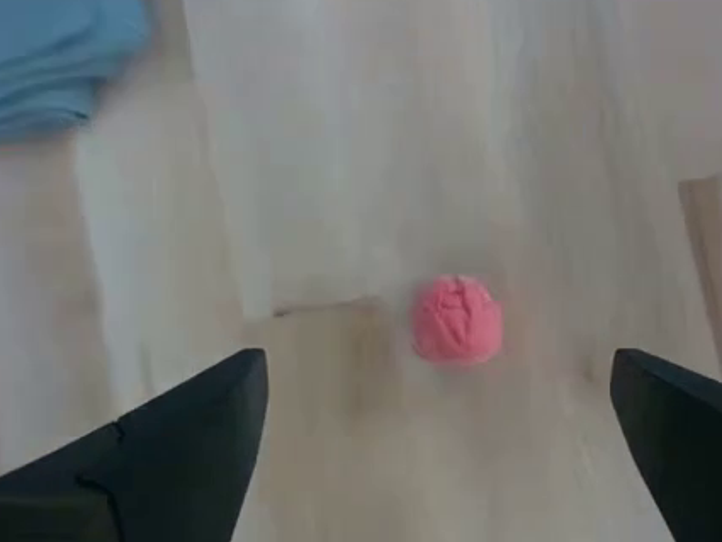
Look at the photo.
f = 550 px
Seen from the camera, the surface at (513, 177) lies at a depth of 163 mm.
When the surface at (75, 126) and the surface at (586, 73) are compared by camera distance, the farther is the surface at (75, 126).
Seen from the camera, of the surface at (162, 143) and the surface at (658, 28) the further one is the surface at (162, 143).
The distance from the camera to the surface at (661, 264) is 152 mm.
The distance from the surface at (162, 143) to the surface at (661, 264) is 160 mm.
